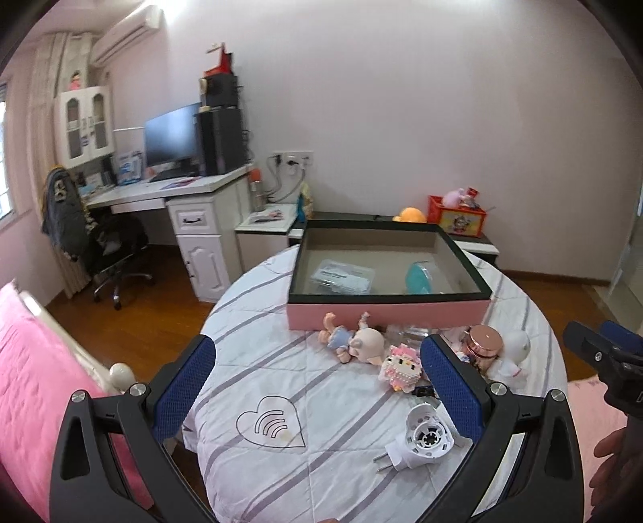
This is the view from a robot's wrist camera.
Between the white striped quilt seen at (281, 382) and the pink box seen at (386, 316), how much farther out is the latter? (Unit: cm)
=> 5.3 centimetres
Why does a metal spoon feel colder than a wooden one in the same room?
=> Metal conducts heat away from your hand faster than wood does, so it feels colder even at the same temperature.
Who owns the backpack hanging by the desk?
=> Can't tell from the photo.
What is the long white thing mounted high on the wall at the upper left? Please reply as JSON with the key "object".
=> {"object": "air conditioner"}
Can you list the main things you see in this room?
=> There is a desk with a monitor and speakers, an office chair, a wall cabinet, an air conditioner, an open box, some small toys and a white striped cover.
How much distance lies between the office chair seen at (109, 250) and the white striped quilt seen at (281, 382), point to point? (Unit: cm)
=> 169.5 centimetres
